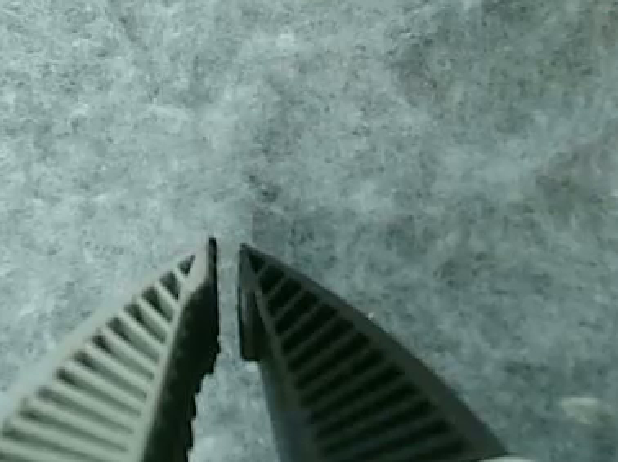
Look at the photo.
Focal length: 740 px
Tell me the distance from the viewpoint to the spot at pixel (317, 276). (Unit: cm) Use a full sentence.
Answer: The spot at pixel (317, 276) appears at a camera distance of 15.1 centimeters.
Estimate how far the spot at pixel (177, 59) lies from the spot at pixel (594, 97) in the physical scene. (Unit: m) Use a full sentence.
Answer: The distance separating the spot at pixel (594, 97) and the spot at pixel (177, 59) is roughly 0.091 meters.
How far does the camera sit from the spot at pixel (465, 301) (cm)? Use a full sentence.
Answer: Looking through the camera, the spot at pixel (465, 301) is about 15.0 centimeters away.
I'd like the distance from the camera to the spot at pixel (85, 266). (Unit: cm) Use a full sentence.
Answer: The camera is separated from the spot at pixel (85, 266) by 15.2 centimeters.
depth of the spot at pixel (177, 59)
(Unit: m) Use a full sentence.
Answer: From the lens, the spot at pixel (177, 59) is about 0.161 meters away.
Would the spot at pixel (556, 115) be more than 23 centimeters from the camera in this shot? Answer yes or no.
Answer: no
